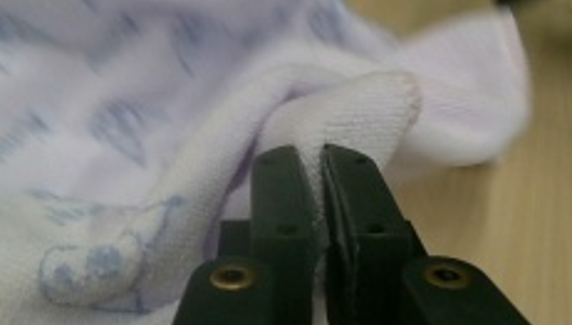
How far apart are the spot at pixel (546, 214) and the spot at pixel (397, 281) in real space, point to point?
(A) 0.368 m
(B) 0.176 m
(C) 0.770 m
(B) 0.176 m
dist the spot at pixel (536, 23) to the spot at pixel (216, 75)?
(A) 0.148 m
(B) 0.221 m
(B) 0.221 m
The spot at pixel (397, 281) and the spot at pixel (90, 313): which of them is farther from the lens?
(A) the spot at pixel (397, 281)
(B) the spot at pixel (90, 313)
(B) the spot at pixel (90, 313)
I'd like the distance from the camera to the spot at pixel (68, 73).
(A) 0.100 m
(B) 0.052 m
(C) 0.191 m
(C) 0.191 m
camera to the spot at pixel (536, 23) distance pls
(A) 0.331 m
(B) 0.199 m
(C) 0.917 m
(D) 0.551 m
(A) 0.331 m
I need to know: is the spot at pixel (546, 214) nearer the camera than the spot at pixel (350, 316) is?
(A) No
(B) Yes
(A) No
